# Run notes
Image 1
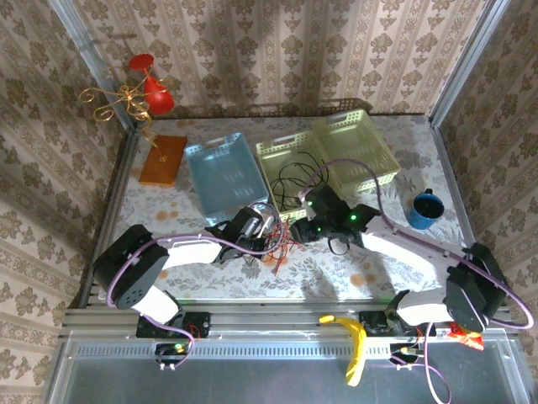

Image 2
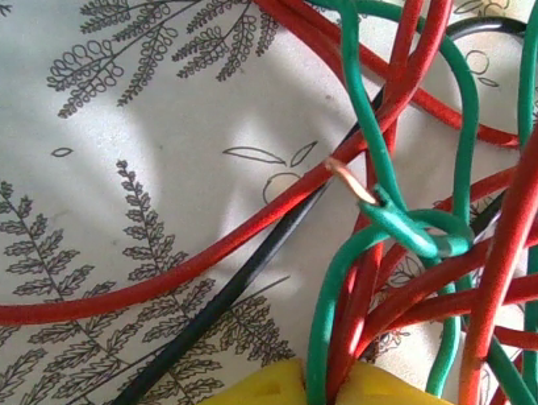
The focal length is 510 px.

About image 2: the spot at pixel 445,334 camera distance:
94 millimetres
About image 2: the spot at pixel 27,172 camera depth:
94 millimetres
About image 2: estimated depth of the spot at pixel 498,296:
61 millimetres
